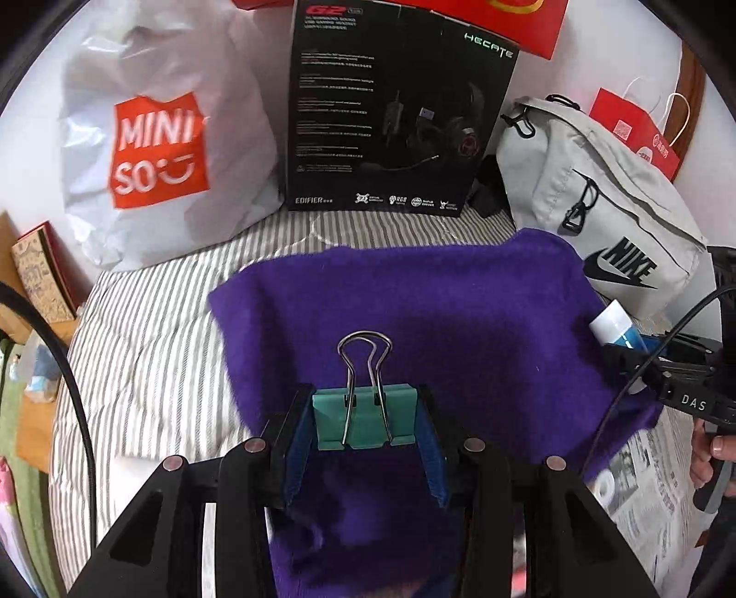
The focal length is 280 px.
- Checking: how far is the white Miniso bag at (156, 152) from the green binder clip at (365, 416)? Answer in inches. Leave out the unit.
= 8.1
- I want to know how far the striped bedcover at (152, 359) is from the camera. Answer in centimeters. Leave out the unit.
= 17.1
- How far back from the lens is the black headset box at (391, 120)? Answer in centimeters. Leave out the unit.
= 21.6
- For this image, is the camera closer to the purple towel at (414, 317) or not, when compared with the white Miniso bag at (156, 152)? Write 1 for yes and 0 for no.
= 0
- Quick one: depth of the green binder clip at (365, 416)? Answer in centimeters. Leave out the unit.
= 10.6
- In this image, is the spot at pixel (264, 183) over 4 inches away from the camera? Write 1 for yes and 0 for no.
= 1
